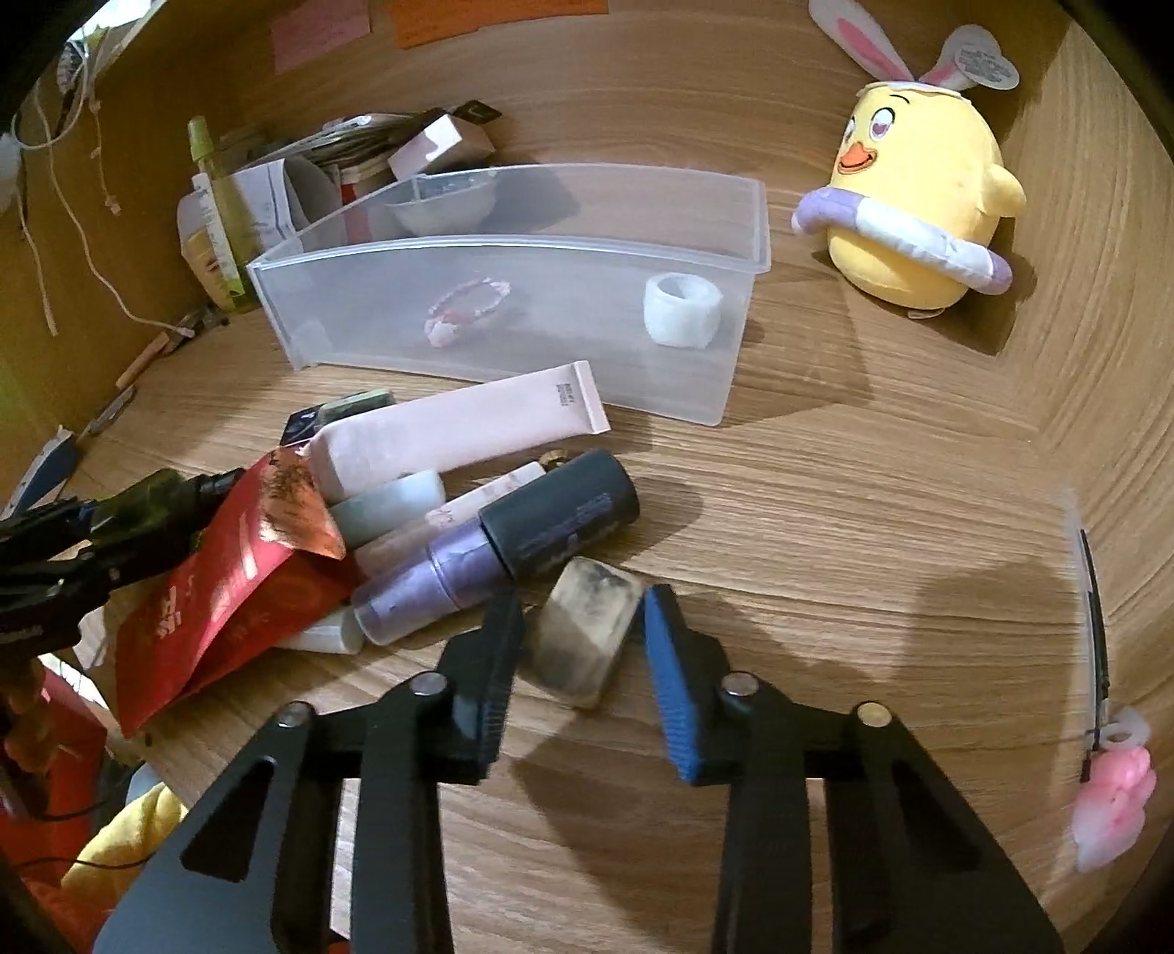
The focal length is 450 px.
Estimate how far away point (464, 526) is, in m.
0.127
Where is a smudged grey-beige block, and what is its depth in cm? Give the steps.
Pixel: (584, 639)
Opposite edges: (538, 615), (622, 649)
Size in pixels = √((622 - 538)² + (649 - 615)²) = 91 px
True size ≈ 2.4 cm
Distance = focal length · true size / size in pixels = 450 · 2.4 / 91 = 11.9 cm
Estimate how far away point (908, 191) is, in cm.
16.7
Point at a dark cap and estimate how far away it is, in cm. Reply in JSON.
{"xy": [507, 555], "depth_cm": 12.2}
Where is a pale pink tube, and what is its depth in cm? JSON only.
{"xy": [456, 441], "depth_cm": 16.2}
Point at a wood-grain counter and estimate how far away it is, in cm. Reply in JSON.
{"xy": [844, 514], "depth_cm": 14.6}
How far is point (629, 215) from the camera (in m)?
0.258
